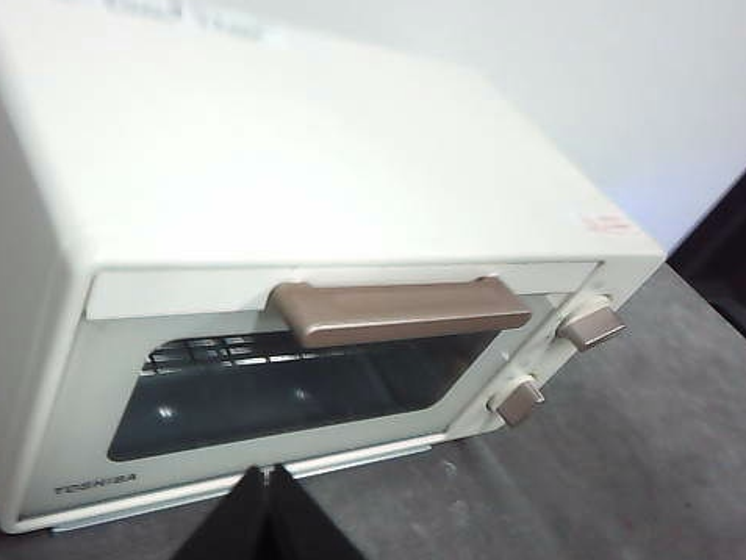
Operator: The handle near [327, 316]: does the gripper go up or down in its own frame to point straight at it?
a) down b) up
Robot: a)
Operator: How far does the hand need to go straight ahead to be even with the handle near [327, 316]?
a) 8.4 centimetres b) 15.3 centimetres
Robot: b)
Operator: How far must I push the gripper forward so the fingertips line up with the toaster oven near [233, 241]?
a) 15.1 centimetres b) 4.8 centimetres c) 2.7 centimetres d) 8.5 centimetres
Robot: a)
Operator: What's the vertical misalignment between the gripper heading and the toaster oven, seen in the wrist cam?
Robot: Up by 0.4 centimetres.
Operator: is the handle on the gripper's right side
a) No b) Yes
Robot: b)
